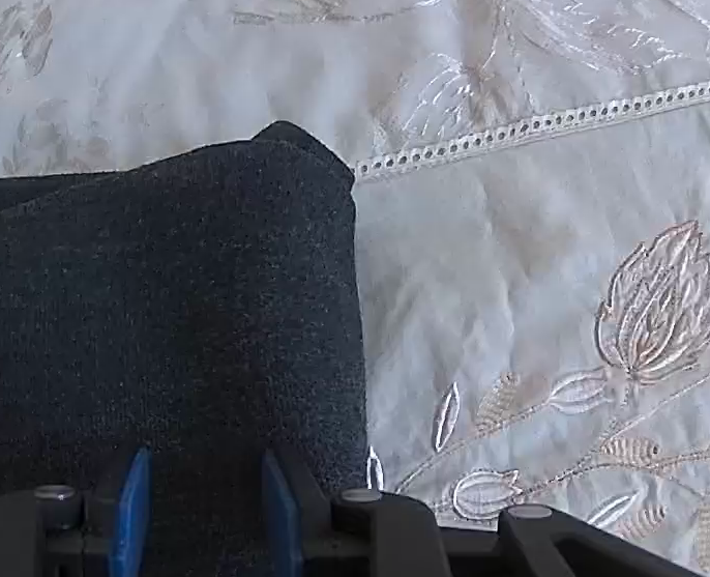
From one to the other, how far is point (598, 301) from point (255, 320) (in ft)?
0.41

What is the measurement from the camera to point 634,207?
25.5cm

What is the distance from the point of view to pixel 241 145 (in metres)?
0.18

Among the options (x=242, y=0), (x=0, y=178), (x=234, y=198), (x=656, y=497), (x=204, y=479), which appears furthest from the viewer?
(x=242, y=0)

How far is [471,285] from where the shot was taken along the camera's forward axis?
0.818 ft

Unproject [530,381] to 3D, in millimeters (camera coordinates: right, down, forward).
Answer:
(55, 29, 234)

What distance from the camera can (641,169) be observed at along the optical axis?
0.855 ft

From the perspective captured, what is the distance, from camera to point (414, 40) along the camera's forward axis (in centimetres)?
29.3

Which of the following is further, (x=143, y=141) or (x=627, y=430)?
(x=143, y=141)

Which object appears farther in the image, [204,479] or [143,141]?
[143,141]

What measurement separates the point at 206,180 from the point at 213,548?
8.6 cm

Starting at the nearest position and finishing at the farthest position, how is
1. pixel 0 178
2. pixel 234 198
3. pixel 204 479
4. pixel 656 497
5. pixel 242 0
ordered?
1. pixel 204 479
2. pixel 234 198
3. pixel 656 497
4. pixel 0 178
5. pixel 242 0

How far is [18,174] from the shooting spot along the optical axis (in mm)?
280

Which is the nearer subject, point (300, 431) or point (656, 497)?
point (300, 431)

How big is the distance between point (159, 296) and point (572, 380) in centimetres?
13.1

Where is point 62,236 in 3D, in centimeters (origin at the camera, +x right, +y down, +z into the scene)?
(-7.2, -1.3, 17.9)

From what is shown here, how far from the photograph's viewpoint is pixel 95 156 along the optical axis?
0.28 meters

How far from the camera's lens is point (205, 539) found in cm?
15.5

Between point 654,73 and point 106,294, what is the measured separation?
224 millimetres

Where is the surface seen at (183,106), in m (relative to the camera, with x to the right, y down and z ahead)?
(-0.066, -0.071, 0.288)

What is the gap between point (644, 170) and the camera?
0.855 feet

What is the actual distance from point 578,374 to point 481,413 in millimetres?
33

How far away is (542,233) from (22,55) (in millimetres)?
232
